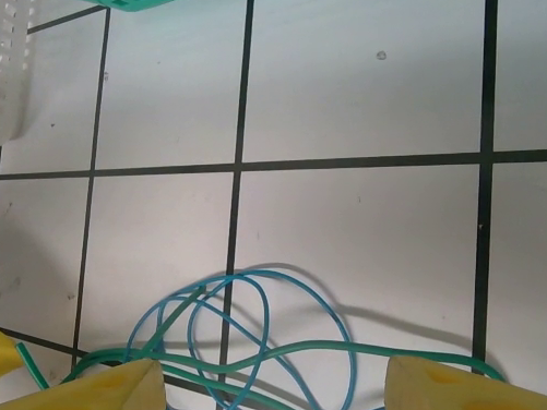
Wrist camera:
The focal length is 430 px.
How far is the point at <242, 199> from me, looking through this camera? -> Around 19.0 centimeters.
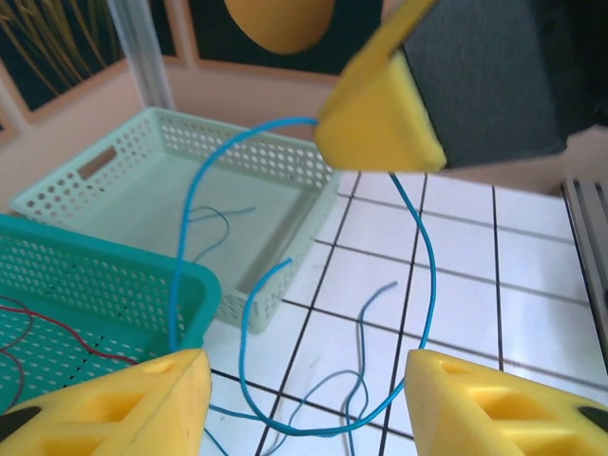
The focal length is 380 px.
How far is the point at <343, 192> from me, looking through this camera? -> Around 56.3 centimeters.
